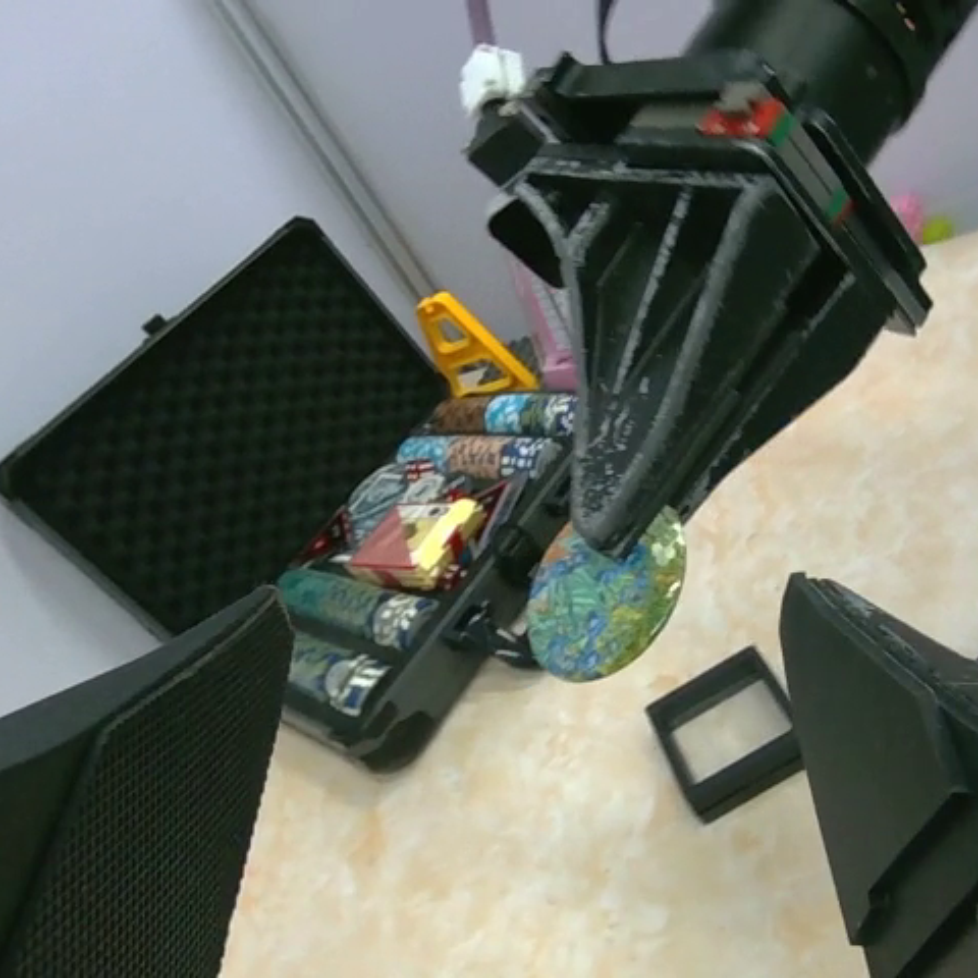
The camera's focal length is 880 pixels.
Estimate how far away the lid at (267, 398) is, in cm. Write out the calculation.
Real span ≈ 32.7 cm
Endpoints: (85, 569), (376, 298)
Span in pixels = √((376 - 85)² + (569 - 298)²) = 398 px
Distance from the camera = focal length × real span / span in pixels = 880 × 32.7 / 398 = 72.3 cm
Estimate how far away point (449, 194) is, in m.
0.910
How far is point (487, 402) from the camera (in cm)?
74.5
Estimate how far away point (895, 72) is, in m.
0.207
